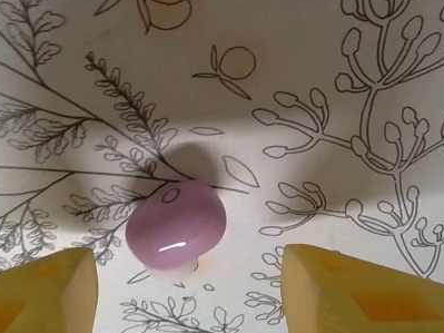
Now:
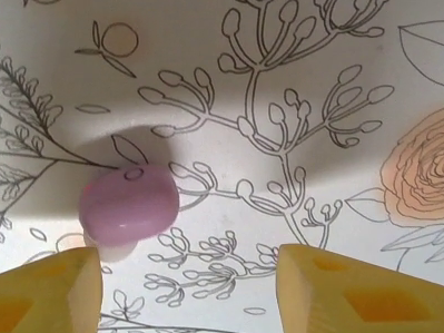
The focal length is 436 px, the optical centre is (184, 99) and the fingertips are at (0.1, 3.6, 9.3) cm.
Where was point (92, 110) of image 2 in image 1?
[206, 132]
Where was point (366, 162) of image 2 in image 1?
out of view
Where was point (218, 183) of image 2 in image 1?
[327, 202]
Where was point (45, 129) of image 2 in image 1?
[158, 151]
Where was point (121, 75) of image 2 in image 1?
[237, 97]
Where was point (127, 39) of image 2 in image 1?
[245, 62]
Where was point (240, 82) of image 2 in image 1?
[357, 102]
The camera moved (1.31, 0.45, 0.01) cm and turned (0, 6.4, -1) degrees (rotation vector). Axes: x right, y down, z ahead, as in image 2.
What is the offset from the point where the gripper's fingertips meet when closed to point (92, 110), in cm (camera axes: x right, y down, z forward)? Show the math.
Match in image 1: (206, 132)
Lens distortion: small
Without the rotation = (206, 132) rotated by (0, -6.4, 1) degrees = (157, 132)
Parallax in x = 157 − 92 = 65 px
Pixels from centre = 157 − 184 = -27 px
Depth = (focal length × move right − pixels from centre × move ahead) / parallax = (436 × 1.31 − (-27) × 0.01) / 65 = (571.16 − (-0.27)) / 65 = 571.43 / 65 = 8.8 cm
Right of the camera = (x − centre x) × depth / focal length = (92 − 184) × 8.8 / 436 = -1.9 cm
Down from the camera = (y − centre y) × depth / focal length = (110 − 99) × 8.8 / 436 = 0.2 cm
Offset = (right, down, depth) − fingertips = (-1.9, 0.2, 8.8) − (0.1, 3.6, 9.3) = (-2.0, -3.4, -0.5) cm
Between the fingers? no
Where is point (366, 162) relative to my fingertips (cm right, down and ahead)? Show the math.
Match in image 1: out of view, so can't triangulate
Depth by eye ≈ 10.6 cm
Right of the camera = (x − centre x) × depth / focal length = (366 − 184) × 10.6 / 436 = 4.4 cm
Down from the camera = (y − centre y) × depth / focal length = (162 − 99) × 10.6 / 436 = 1.5 cm
Offset = (right, down, depth) − fingertips = (4.4, 1.5, 10.6) − (0.1, 3.6, 9.3) = (4.3, -2.1, 1.3) cm
Between the fingers? no
